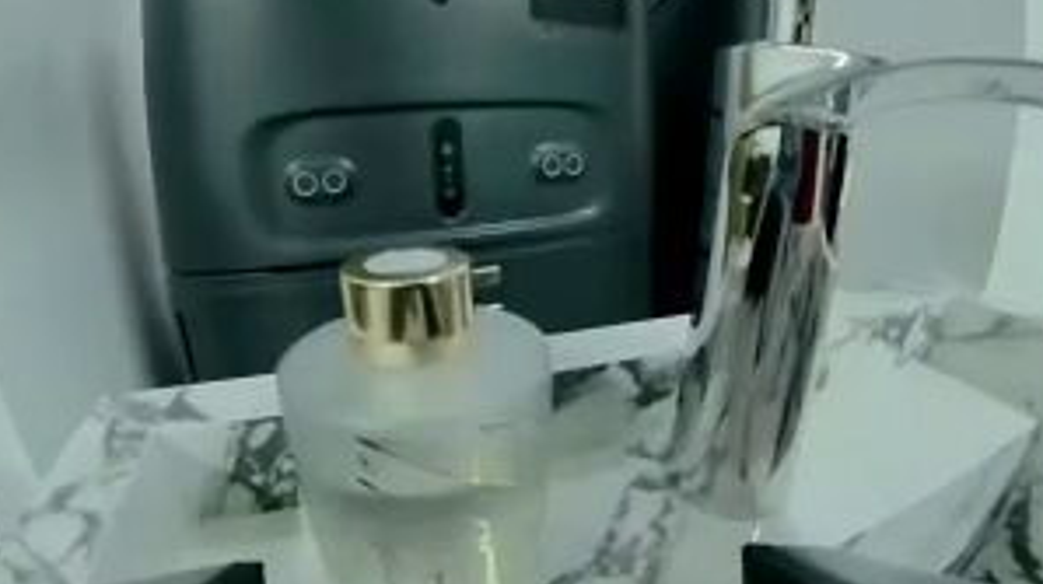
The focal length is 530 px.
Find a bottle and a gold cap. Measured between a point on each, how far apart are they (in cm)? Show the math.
Bottle: pixel (414, 407), depth ≈ 10.9 cm
Gold cap: pixel (404, 302), depth ≈ 11.4 cm
Gap in the image plane ≈ 2.2 cm
Depth gap = 11.4 − 10.9 = 0.5 cm
Straight-line distance = √(gap in the image plane² + depth gap²) = √(2.2² + 0.5²) = 2.3 cm
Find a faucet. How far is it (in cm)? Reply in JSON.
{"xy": [796, 96], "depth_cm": 12.7}
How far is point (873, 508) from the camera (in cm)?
16.4
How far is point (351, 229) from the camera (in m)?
0.476
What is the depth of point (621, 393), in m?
0.201
